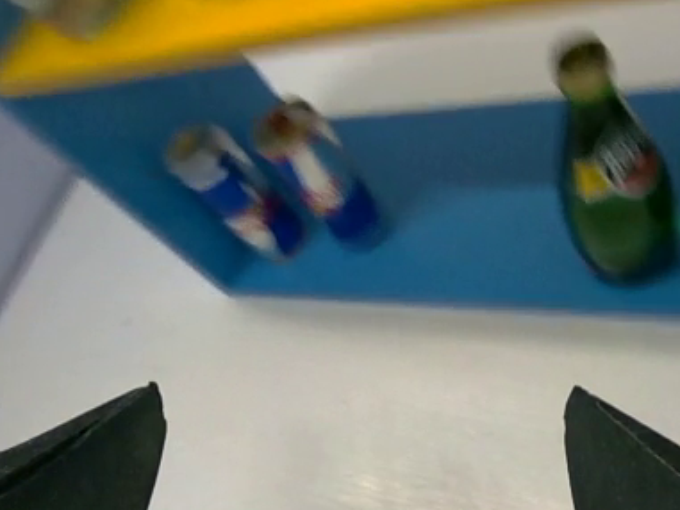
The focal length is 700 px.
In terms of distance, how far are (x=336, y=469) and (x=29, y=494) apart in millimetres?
440

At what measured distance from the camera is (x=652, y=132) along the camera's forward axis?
53.1cm

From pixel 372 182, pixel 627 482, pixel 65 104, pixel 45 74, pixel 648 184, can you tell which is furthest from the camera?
pixel 372 182

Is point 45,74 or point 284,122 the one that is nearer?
point 45,74

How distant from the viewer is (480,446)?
471 millimetres

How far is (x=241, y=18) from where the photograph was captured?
36.3 centimetres

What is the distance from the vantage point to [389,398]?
1.722ft

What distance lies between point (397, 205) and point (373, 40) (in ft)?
0.805

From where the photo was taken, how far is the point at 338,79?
2.513 ft

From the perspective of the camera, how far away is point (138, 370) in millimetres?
672

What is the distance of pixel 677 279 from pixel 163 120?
41.2 cm

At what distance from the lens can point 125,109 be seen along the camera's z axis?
1.834 ft

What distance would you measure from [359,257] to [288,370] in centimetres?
11.3

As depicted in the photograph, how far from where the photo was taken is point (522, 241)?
534 mm

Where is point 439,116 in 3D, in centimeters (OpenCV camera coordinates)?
(9.2, -12.5, 64.9)

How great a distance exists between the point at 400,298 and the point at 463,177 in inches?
4.73

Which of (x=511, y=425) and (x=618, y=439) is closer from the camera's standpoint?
(x=618, y=439)

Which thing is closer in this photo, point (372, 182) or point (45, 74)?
point (45, 74)

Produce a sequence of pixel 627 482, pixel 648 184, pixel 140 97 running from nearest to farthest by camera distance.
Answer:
pixel 627 482 < pixel 648 184 < pixel 140 97

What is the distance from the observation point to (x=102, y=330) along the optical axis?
0.728 metres

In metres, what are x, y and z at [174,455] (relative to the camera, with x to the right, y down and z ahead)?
(-0.141, 0.171, 0.595)

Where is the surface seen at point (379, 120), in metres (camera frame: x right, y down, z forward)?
(0.038, -0.128, 0.685)

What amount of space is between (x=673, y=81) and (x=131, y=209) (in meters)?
0.443
